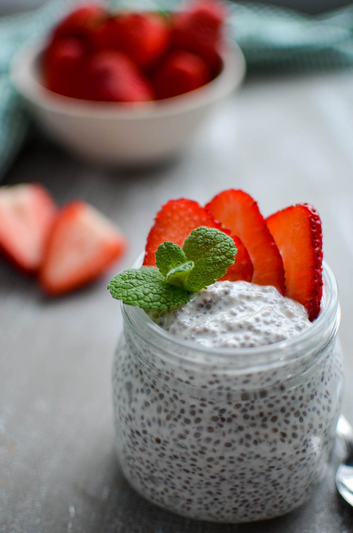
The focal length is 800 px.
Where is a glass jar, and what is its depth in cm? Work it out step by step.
Location: (227, 417)
Edge pixels: (117, 434), (341, 399)
Span in pixels = √((341 − 117)² + (434 − 399)²) = 227 px
True span ≈ 7.1 cm
Depth = focal length × true span ÷ span in pixels = 800 × 7.1 ÷ 227 = 25.0 cm
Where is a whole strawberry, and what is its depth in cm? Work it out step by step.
Location: (113, 79)
Edge pixels: (81, 69), (152, 90)
Span in pixels = √((152 − 81)² + (90 − 69)²) = 74 px
True span ≈ 4.2 cm
Depth = focal length × true span ÷ span in pixels = 800 × 4.2 ÷ 74 = 45.4 cm
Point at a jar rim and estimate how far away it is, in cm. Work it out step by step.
Location: (245, 354)
Edge pixels: (142, 338), (337, 327)
Span in pixels = √((337 − 142)² + (338 − 327)²) = 195 px
True span ≈ 5.9 cm
Depth = focal length × true span ÷ span in pixels = 800 × 5.9 ÷ 195 = 24.2 cm
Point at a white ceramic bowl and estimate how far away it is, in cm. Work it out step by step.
Location: (119, 118)
Edge pixels: (32, 113), (231, 91)
Span in pixels = √((231 − 32)² + (113 − 91)²) = 200 px
True span ≈ 11.5 cm
Depth = focal length × true span ÷ span in pixels = 800 × 11.5 ÷ 200 = 46.0 cm
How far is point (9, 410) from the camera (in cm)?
32.3
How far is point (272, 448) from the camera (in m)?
0.247
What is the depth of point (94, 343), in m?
0.358
